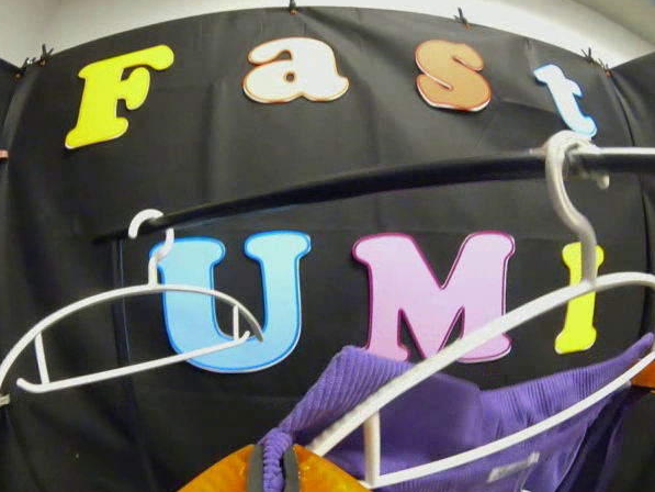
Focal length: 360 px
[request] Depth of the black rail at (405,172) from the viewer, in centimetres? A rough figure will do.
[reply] 21 centimetres
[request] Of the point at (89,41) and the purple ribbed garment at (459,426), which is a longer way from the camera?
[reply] the point at (89,41)
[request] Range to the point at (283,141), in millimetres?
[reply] 699 millimetres
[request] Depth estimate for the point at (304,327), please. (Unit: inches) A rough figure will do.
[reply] 26 inches
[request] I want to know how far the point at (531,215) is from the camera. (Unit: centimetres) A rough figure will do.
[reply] 71 centimetres
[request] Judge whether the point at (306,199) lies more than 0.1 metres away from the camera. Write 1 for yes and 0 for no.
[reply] 1
